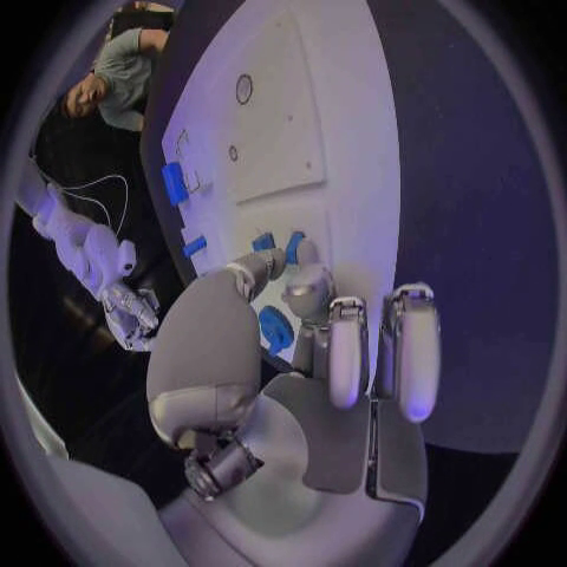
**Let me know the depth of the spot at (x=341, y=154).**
It's roughly 3.6 inches from the lens.

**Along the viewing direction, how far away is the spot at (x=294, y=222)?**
Approximately 5.4 inches.

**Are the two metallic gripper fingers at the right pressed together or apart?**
The two fingers are apart, with a gap between them.

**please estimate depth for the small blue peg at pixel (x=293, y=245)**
Maybe 5.0 inches.

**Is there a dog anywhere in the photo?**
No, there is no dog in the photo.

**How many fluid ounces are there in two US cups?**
16 fluid ounces

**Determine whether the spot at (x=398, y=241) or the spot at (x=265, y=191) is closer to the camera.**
Pretty sure it's the spot at (x=398, y=241).

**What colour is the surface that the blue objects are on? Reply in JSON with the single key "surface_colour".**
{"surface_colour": "white"}

